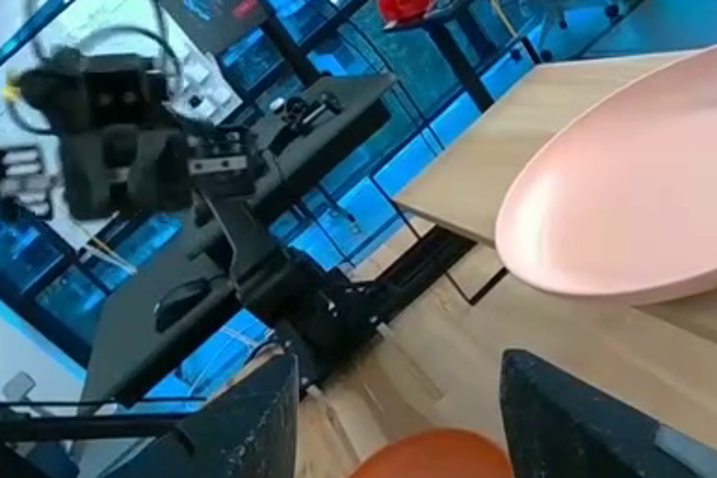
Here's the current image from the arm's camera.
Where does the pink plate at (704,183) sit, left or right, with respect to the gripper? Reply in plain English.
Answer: Easy: right.
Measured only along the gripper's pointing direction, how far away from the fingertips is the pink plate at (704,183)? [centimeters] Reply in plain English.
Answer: 20.0cm.
